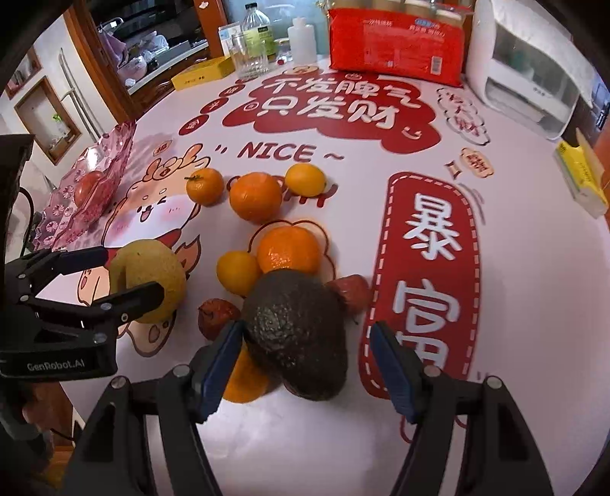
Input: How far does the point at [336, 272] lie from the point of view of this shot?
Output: 176 mm
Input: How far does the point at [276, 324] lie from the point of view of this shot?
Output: 109 mm
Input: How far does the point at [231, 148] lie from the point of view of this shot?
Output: 263 mm
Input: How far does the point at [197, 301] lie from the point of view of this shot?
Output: 178 mm
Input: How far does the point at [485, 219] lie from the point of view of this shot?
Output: 180 mm
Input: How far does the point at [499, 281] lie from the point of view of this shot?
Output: 153 mm
